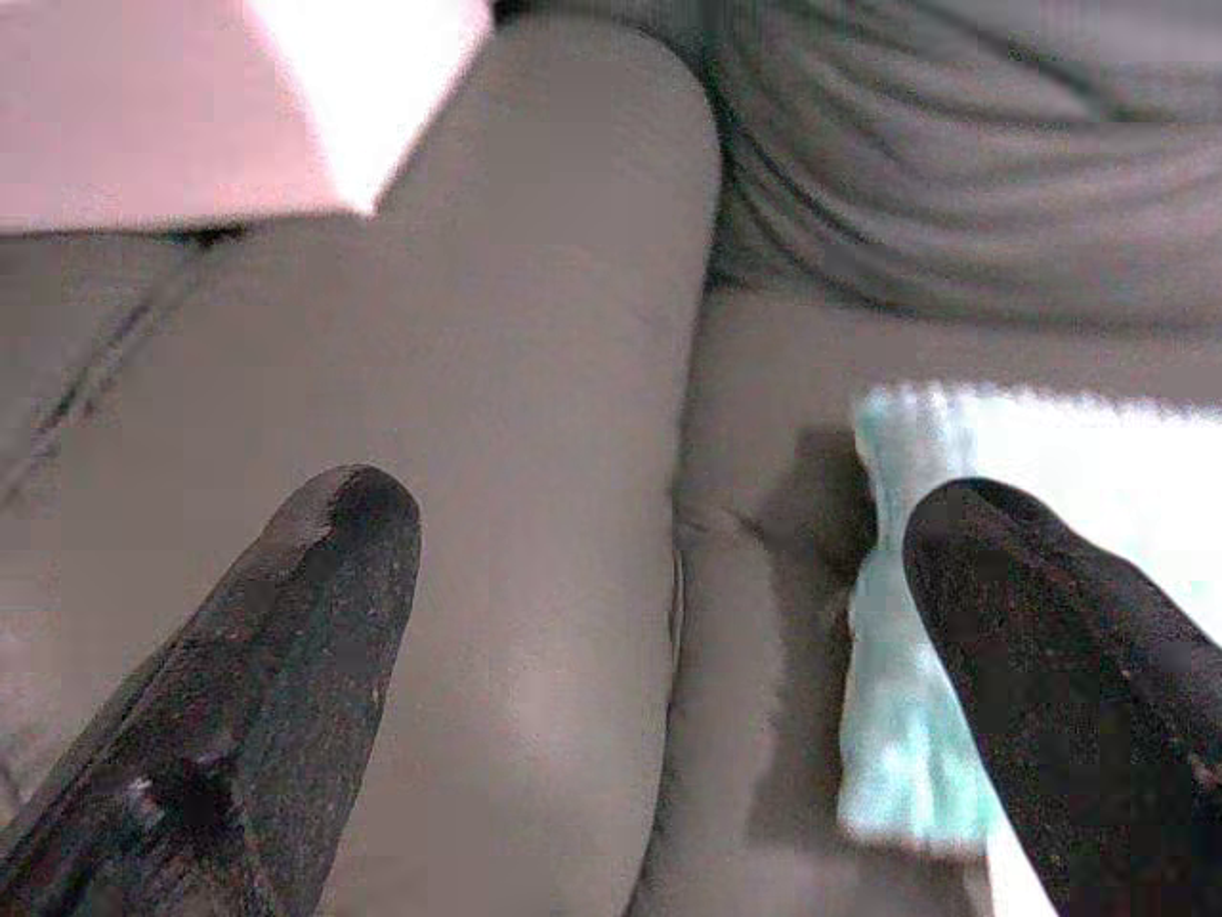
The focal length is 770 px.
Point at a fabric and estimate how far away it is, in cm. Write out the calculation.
Position in the image: (482, 342)
Opposite edges: (74, 431), (667, 486)
Span in pixels = sqrt((667 - 74)^2 + (486 - 431)^2) = 596 px
True span ≈ 25.6 cm
Distance from the camera = focal length * true span / span in pixels = 770 * 25.6 / 596 = 33.1 cm
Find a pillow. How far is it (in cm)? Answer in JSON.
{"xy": [1127, 469], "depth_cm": 32.9}
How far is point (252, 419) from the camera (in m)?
0.293
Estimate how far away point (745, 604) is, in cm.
38.1
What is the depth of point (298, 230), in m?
0.380
